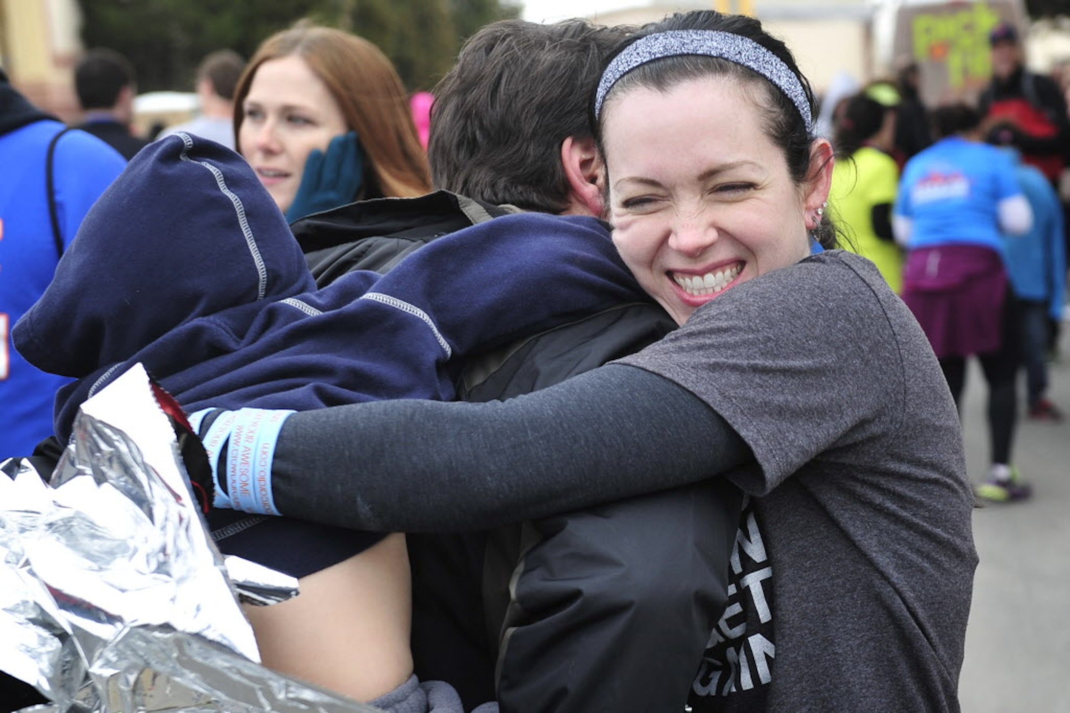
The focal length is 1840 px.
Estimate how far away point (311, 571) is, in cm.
127.3
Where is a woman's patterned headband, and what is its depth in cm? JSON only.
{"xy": [708, 49], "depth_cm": 137.6}
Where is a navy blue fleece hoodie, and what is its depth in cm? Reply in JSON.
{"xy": [266, 305], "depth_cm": 132.5}
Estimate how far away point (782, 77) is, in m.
1.398
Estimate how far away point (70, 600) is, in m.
1.198
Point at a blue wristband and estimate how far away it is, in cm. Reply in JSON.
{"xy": [252, 459], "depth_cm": 125.5}
